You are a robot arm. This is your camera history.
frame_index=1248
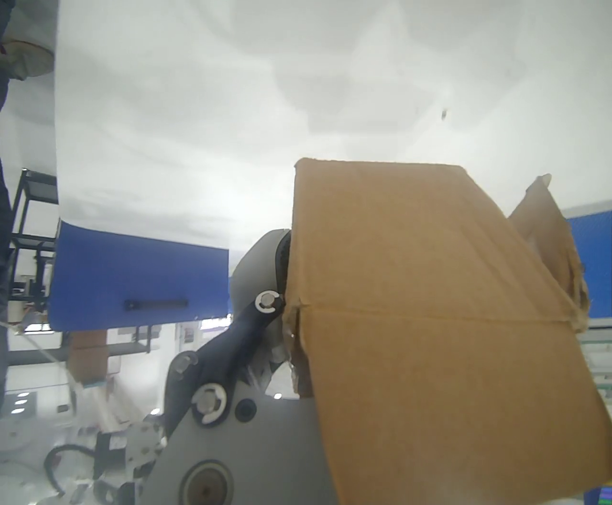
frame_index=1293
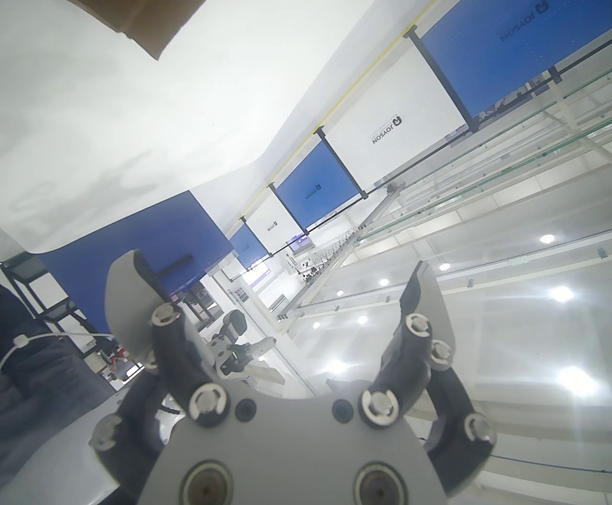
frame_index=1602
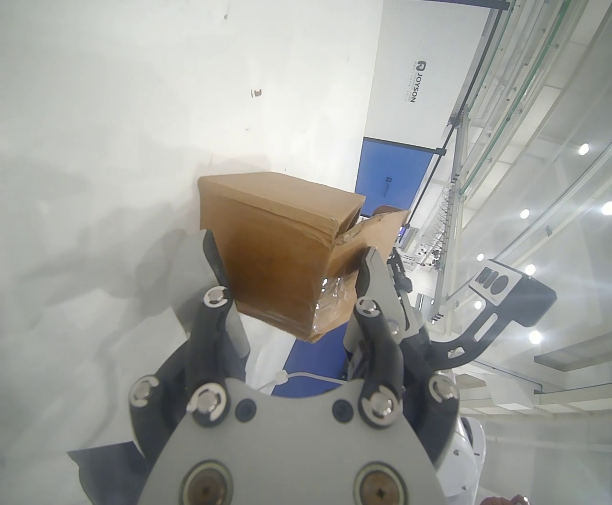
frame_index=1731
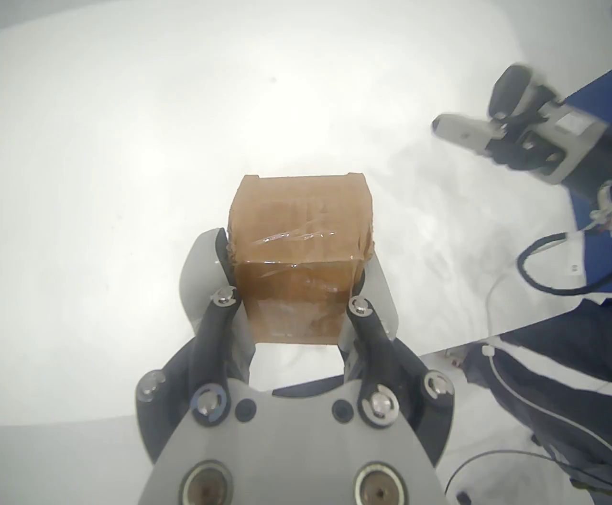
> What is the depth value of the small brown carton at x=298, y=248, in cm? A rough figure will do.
10 cm
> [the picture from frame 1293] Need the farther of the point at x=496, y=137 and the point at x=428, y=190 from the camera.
the point at x=428, y=190
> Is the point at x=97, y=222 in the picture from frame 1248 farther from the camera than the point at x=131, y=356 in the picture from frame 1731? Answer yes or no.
yes
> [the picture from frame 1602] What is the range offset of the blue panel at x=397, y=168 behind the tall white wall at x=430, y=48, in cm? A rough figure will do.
113 cm
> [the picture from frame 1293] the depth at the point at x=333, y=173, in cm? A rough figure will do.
352 cm
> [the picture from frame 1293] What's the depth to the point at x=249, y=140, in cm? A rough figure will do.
58 cm
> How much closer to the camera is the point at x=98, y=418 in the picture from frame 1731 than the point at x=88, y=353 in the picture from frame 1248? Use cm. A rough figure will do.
32 cm
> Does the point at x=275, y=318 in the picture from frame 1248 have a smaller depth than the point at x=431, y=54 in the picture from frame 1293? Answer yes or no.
yes
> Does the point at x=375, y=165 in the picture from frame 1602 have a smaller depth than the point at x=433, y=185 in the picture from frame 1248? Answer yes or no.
no
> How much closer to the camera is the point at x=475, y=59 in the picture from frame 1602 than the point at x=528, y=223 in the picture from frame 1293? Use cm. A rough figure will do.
156 cm
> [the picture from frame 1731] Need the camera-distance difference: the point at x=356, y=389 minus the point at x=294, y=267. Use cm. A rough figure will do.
-3 cm
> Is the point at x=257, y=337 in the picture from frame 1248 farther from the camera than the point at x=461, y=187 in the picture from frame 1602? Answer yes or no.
no
